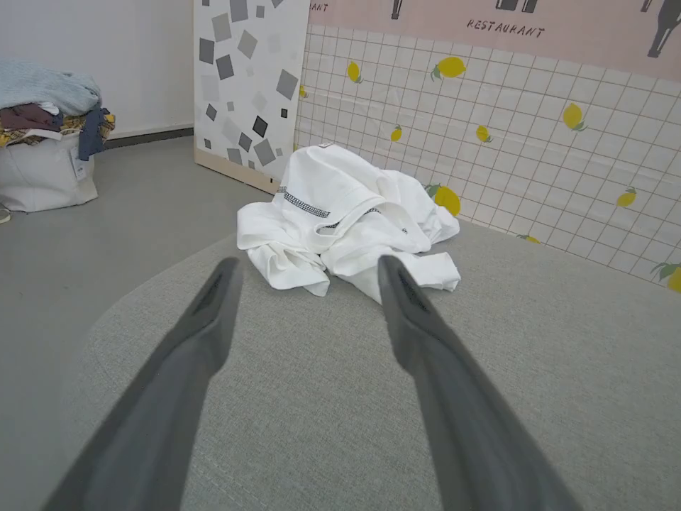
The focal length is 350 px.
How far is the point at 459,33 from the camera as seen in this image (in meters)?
0.886

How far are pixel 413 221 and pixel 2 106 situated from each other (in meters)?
1.118

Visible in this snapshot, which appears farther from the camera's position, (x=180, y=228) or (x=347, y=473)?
(x=180, y=228)

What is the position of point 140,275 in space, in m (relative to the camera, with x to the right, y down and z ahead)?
(-0.532, 0.052, 0.861)

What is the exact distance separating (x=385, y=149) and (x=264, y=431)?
99.2 centimetres

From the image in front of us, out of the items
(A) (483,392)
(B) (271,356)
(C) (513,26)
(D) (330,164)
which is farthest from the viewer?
(C) (513,26)

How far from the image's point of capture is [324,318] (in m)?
0.318

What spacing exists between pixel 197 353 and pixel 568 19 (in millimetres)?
1046

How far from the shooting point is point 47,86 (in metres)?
0.870

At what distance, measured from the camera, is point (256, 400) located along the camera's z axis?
0.814ft

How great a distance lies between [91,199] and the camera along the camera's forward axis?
3.684 ft

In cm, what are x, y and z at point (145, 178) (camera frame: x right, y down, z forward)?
(-81.2, -32.2, 133.7)

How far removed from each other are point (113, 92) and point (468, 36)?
144.8 centimetres

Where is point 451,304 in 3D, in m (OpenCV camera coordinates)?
(0.108, 0.048, 0.360)

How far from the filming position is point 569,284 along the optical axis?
436 millimetres

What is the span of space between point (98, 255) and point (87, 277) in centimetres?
10.1

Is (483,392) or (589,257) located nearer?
(483,392)

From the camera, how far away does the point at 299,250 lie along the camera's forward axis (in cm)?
35.3

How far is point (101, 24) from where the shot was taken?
48.26 inches

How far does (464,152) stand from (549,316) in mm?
734

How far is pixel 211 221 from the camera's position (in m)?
1.144

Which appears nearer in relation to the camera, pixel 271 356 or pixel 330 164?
pixel 271 356

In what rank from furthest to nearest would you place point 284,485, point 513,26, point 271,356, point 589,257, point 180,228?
point 180,228
point 589,257
point 513,26
point 271,356
point 284,485
